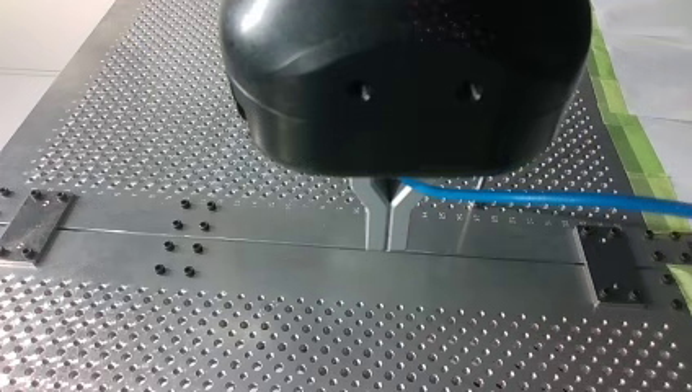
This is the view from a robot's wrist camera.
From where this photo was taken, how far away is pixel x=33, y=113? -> 26.5 inches
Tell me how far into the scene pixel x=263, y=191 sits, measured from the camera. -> 23.3 inches
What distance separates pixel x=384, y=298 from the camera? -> 19.7 inches
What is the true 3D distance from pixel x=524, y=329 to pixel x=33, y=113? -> 26.6 inches
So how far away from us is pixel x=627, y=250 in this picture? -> 21.4 inches
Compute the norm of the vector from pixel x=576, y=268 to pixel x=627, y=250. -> 2.6 inches
